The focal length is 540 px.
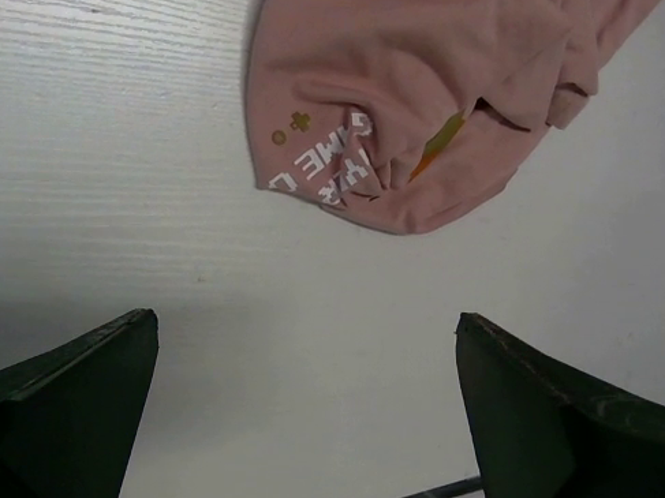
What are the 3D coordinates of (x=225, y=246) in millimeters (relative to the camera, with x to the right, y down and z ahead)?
(-56, -1, 280)

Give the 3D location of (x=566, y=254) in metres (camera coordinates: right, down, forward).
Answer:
(0.183, 0.004, 0.423)

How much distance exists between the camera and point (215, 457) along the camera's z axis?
30.4 cm

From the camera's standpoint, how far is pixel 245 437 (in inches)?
12.27

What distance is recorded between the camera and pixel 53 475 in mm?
93

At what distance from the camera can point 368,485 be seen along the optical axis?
371mm

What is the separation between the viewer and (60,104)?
22.7 centimetres

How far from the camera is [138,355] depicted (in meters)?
0.134

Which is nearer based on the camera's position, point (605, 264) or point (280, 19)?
point (280, 19)

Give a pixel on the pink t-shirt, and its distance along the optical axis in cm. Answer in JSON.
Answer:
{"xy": [441, 53], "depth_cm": 26.9}

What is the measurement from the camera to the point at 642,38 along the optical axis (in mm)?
411

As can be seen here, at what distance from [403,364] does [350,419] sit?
0.051 metres

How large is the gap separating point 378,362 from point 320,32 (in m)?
0.204

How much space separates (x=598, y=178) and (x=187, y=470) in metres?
0.363

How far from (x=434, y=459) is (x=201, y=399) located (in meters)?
0.199

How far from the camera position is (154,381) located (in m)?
0.277

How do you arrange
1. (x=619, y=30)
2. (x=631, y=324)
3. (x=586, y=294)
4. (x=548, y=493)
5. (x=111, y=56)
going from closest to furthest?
(x=548, y=493) → (x=111, y=56) → (x=619, y=30) → (x=586, y=294) → (x=631, y=324)

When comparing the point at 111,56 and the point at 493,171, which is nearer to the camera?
the point at 111,56
